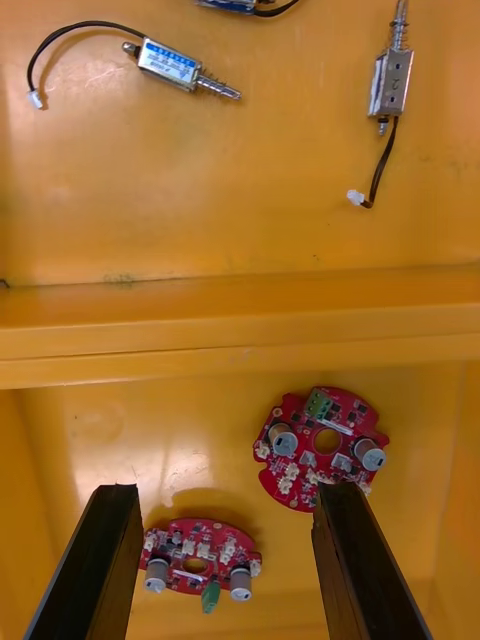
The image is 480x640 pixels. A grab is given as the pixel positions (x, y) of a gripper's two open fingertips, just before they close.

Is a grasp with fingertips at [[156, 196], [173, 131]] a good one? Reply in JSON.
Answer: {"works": false, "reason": "misses"}

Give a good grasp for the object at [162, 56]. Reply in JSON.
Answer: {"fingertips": [[182, 114], [203, 43]]}

